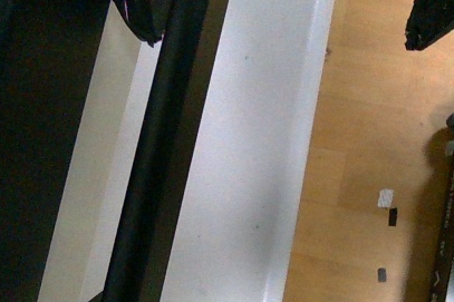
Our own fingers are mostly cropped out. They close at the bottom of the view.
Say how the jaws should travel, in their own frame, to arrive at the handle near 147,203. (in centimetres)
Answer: left by 2.8cm, up by 3.0cm, back by 1.1cm
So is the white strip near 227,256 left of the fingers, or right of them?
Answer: left
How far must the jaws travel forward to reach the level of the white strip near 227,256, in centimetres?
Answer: ~11.9cm
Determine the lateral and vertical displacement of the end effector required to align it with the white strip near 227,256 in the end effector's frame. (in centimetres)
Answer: left by 2.7cm, down by 8.2cm
